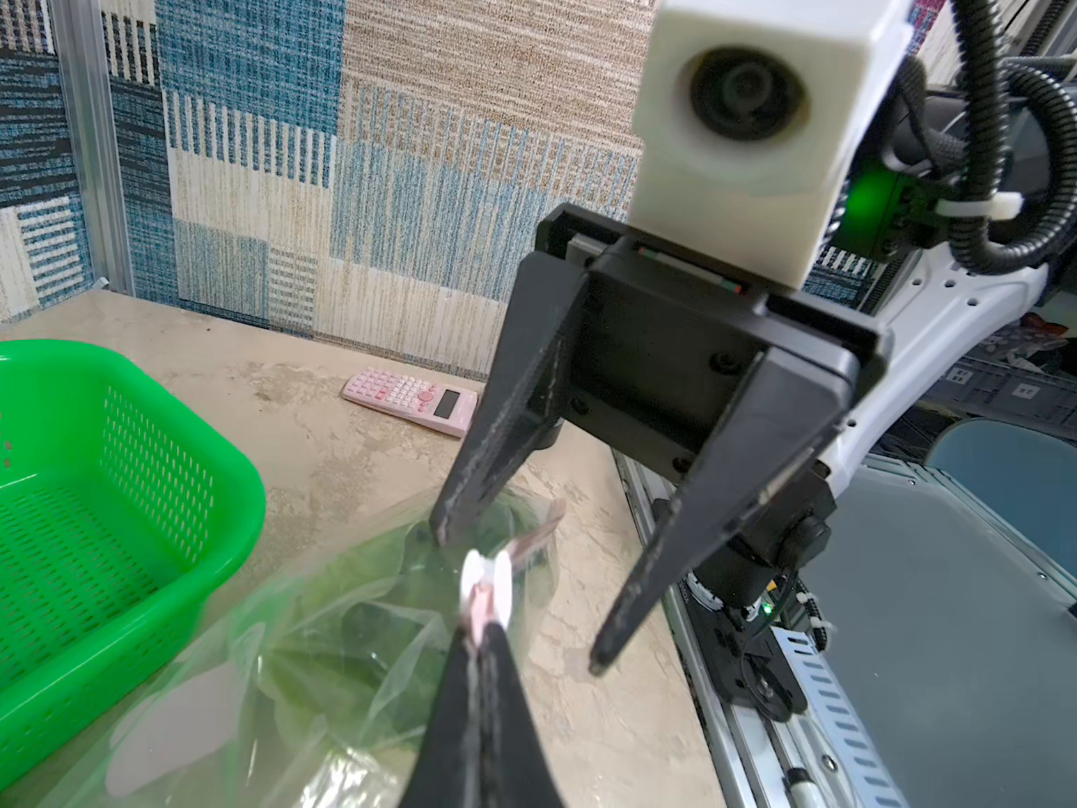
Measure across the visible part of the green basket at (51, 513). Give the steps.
Real size ≈ 25.6 cm
Edges: (50, 341), (50, 753)
Size in the image = 753 - 341 = 412 px
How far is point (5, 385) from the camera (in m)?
0.335
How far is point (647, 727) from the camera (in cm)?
31.9
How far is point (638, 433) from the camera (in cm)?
14.9
